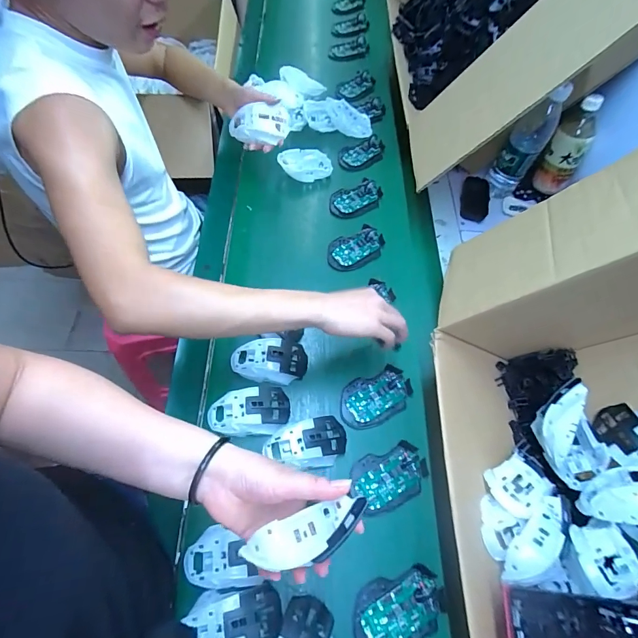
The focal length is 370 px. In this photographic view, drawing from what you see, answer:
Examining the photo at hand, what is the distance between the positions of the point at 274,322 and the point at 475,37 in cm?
78.7

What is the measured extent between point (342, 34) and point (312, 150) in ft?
1.854

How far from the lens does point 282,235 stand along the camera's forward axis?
0.741 meters

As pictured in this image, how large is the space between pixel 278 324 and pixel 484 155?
620 millimetres

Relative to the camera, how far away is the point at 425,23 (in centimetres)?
84.0

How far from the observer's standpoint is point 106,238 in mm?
437

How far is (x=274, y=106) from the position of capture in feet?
2.275

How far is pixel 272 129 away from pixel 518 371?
0.601m

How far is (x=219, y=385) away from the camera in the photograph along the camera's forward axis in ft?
1.946

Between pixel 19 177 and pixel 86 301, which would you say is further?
pixel 86 301

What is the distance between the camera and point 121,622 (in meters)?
0.275

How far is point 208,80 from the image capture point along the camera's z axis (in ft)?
2.332

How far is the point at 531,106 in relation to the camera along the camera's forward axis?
51.0cm

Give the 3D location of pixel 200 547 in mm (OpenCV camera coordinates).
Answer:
(-145, 279, 457)

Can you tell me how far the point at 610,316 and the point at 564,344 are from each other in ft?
0.230

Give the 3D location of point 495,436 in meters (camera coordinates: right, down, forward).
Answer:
(0.260, 0.174, 0.552)

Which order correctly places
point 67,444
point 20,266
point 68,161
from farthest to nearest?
1. point 20,266
2. point 68,161
3. point 67,444

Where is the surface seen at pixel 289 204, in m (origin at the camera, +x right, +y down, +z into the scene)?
(-0.061, -0.241, 0.790)

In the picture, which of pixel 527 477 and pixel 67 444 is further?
pixel 527 477

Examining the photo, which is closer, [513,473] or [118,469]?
[118,469]

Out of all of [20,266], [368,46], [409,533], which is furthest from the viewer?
[20,266]

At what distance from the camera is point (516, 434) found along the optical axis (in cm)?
53.7

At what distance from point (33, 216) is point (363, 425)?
4.257 ft
